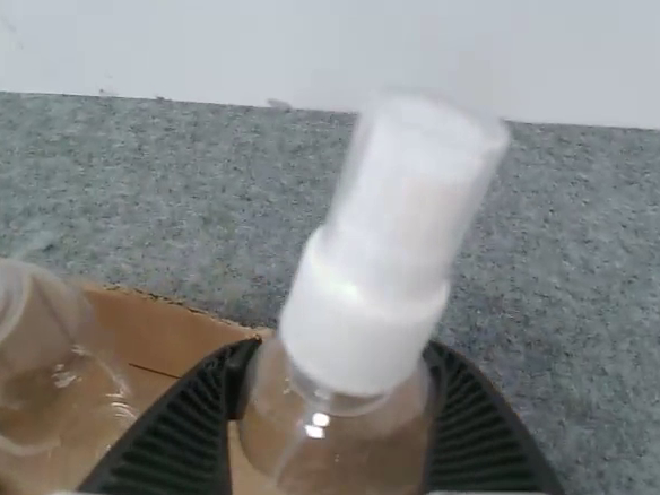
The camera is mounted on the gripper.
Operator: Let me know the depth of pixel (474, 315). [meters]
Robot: 0.227 m
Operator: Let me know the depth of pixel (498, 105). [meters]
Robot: 0.296 m
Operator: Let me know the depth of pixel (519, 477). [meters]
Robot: 0.080 m
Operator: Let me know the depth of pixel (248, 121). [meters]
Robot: 0.321 m
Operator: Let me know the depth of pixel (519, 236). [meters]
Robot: 0.250 m
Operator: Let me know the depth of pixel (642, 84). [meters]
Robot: 0.269 m
